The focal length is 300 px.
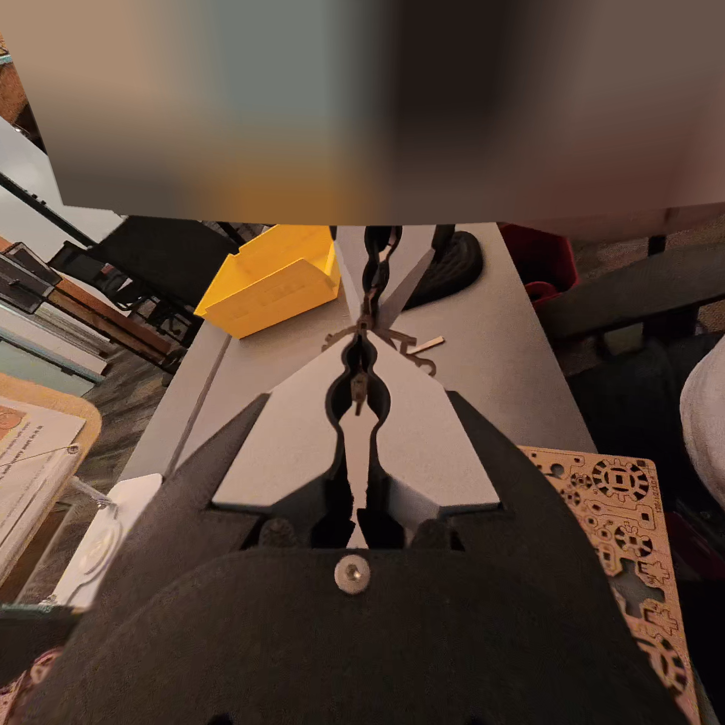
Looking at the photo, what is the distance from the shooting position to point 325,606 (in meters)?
0.05

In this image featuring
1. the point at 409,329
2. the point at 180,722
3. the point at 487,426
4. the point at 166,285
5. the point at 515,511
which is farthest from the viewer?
the point at 166,285

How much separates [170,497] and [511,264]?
0.43 metres

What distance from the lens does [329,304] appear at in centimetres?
56.8

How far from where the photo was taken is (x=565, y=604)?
5.0 cm

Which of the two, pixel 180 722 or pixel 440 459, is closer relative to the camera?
pixel 180 722

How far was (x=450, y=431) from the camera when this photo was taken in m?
0.08

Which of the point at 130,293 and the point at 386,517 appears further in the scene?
the point at 130,293

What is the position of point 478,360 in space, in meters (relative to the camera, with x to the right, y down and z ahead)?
(0.128, -0.003, 0.336)

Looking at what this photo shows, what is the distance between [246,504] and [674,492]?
0.40 m

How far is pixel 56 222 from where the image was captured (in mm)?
1528

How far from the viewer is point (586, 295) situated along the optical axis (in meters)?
0.43

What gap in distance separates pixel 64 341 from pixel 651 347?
4.76 metres

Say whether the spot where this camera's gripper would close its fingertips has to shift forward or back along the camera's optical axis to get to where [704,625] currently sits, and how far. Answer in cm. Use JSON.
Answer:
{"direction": "forward", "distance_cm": 9.1}

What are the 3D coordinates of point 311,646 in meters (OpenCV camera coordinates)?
(-0.007, 0.040, 0.043)

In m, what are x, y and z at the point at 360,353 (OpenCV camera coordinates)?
(-0.001, -0.004, 0.131)

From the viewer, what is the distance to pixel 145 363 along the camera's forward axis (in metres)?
3.13

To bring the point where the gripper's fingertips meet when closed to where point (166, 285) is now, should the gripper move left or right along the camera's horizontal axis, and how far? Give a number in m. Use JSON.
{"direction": "left", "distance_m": 0.611}

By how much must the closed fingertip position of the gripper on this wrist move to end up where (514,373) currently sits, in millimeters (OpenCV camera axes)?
(154, 26, 153)

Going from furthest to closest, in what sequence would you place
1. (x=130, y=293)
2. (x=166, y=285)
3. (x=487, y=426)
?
1. (x=130, y=293)
2. (x=166, y=285)
3. (x=487, y=426)

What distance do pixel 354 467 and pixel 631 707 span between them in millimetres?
310

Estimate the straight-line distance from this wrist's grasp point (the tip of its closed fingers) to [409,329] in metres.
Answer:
0.28

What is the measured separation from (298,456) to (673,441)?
1.322 ft

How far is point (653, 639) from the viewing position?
0.17 meters

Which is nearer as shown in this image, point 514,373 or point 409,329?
point 514,373

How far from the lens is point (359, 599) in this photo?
0.156 feet
